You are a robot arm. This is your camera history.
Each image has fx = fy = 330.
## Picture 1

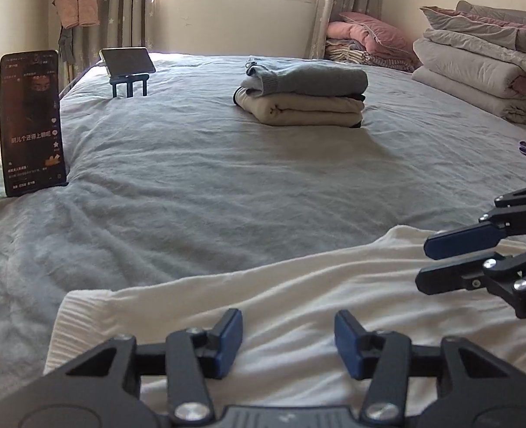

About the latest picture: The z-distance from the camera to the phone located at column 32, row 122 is 28 cm.
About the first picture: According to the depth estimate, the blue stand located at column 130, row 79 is 65 cm from the camera.
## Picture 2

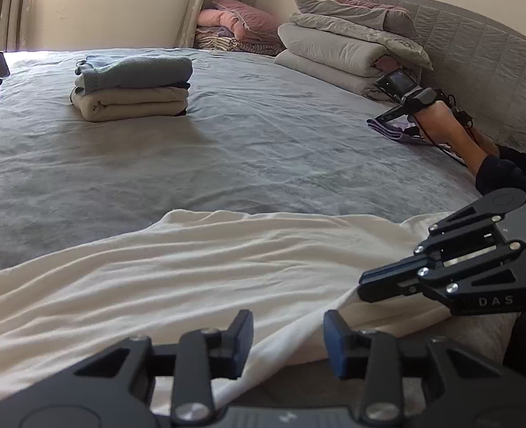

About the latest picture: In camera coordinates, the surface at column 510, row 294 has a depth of 13 cm.
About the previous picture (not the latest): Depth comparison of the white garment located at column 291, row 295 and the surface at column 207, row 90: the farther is the surface at column 207, row 90.
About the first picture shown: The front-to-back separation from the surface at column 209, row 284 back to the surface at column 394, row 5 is 210 cm.
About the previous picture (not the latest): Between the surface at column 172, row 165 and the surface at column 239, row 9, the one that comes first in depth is the surface at column 172, row 165.
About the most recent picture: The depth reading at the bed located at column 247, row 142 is 49 cm.
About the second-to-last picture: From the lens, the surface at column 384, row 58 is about 201 cm away.
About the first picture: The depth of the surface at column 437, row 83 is 132 cm.
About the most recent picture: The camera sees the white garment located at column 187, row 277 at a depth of 22 cm.
